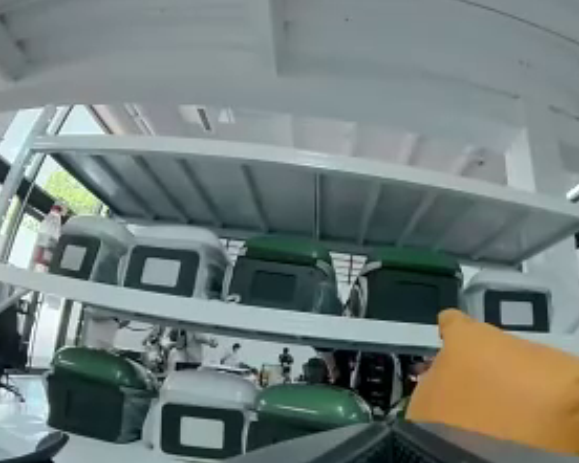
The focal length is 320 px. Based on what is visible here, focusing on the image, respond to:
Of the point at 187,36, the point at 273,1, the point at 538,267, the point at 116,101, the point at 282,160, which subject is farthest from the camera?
the point at 116,101

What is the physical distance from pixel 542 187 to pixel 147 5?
7.772 ft

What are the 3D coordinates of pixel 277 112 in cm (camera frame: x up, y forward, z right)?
(69.2, 184.0, -8.5)

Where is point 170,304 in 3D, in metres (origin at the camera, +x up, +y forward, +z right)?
(-0.164, 0.738, -0.278)

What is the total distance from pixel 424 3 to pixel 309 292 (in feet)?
4.74

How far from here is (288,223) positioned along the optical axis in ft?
4.34

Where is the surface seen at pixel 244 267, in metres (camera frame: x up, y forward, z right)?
(-0.102, 0.941, -0.132)

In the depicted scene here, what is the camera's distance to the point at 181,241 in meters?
1.00

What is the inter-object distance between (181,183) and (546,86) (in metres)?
1.95

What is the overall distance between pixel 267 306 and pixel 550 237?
3.459 feet

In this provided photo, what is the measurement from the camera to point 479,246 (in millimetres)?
1151

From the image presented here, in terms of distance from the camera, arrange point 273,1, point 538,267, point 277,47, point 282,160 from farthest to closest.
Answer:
point 277,47, point 273,1, point 538,267, point 282,160

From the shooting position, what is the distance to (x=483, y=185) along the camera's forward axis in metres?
0.78

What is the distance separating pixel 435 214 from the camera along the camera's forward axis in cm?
101.3

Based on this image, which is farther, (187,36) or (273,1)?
(187,36)

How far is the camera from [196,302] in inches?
28.85

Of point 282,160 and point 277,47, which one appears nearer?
point 282,160

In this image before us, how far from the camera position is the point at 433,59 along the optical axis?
4.987ft

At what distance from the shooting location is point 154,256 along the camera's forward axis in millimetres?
994

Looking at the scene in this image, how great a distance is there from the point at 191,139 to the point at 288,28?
112.1 cm

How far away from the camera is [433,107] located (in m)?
1.57

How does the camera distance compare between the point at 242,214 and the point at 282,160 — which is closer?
the point at 282,160

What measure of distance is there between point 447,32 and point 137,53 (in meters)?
1.87
